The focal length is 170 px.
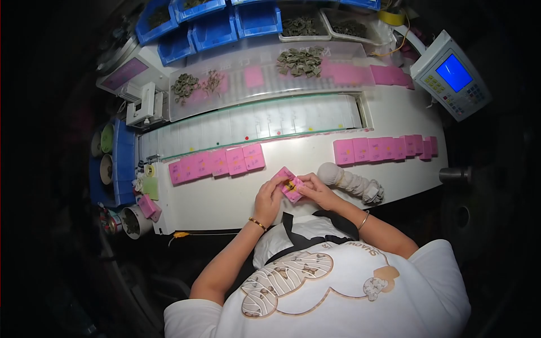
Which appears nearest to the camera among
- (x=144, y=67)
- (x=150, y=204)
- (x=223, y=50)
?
(x=144, y=67)

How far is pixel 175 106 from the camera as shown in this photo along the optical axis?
0.43m

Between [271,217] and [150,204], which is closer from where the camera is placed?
[271,217]

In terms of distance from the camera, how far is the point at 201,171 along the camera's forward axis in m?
0.50

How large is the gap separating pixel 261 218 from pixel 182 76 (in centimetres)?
46.2

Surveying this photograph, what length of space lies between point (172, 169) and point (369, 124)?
2.253 feet

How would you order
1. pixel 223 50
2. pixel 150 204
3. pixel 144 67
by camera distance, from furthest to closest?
pixel 223 50
pixel 150 204
pixel 144 67

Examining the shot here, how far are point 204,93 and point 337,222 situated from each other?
48.7 centimetres

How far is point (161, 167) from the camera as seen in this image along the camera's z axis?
20.87 inches

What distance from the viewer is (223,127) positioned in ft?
1.69

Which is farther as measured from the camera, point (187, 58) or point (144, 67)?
point (187, 58)

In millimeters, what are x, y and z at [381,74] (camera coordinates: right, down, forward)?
(401, -350, 474)

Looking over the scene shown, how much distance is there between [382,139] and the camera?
0.47 metres

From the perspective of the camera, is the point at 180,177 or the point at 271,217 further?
the point at 180,177

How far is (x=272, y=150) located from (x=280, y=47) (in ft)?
1.04

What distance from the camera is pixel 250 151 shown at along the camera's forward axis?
0.49 meters

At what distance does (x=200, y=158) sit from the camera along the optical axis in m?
0.50

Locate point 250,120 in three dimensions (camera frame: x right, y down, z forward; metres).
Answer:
(-0.067, -0.148, 0.510)

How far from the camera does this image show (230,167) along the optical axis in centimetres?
49.0

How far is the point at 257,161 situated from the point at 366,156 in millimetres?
329

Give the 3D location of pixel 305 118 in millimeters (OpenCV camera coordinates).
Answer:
(99, -153, 503)

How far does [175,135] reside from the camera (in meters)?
0.53

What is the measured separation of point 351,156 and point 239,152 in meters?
0.33
